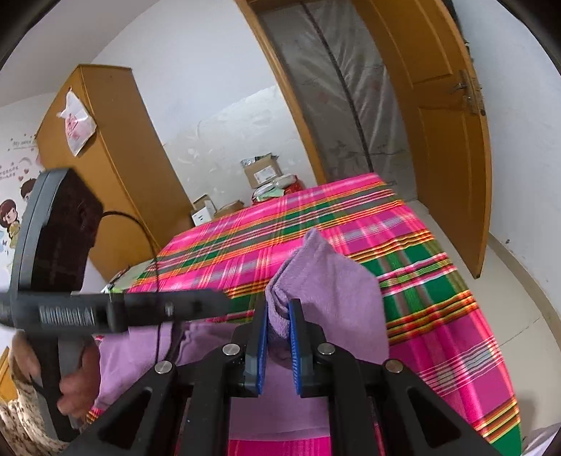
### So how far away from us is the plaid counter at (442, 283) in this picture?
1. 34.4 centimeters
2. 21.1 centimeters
2

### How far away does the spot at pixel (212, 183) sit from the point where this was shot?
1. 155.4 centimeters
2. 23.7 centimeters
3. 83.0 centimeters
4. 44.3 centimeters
1

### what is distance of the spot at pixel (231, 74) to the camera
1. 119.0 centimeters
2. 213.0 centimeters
1

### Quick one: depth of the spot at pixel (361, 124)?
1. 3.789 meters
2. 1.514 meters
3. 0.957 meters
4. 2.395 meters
2

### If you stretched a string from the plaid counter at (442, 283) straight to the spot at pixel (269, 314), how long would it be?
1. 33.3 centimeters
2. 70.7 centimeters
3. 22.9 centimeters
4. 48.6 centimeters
3

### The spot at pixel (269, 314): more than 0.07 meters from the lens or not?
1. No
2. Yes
2

